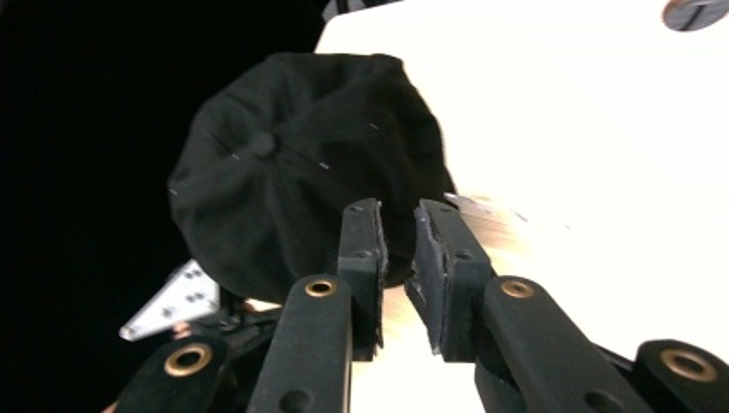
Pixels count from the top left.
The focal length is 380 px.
depth check: the point at <355, 21> vs the point at <174, 30>, which is farther
My answer is the point at <174, 30>.
Guess how far the point at <604, 269> is from the lens. In cm, please.
Somewhere near 31.5 cm.
Can you tell how far the point at <592, 141> is from the camera? In cm, please.
Looks like 35.3 cm.
Between the point at <61, 381> and the point at <611, 236>, how far is it? In cm, please.
Straight line: 154.6 cm.
Quick one: depth of the point at <611, 236>? In cm, please.
Looks like 31.9 cm.
need distance the point at <673, 322> to the point at <355, 21>
In cm, please.
Best guess: 60.5 cm.
